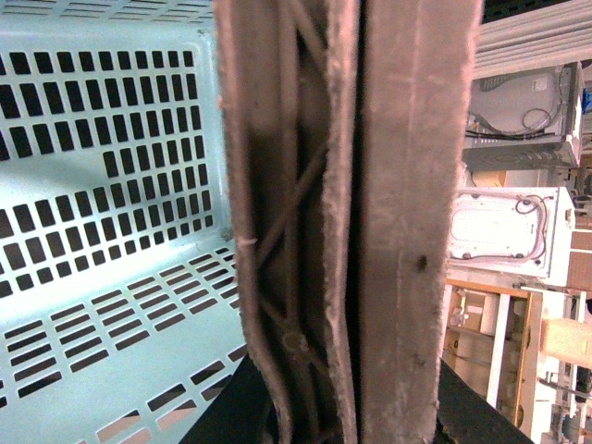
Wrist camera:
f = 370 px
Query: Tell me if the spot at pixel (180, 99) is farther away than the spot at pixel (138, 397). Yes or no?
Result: Yes
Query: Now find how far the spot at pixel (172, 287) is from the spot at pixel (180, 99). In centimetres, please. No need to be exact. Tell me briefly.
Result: 16cm
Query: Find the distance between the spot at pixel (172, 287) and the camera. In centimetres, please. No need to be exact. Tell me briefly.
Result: Depth: 32cm.
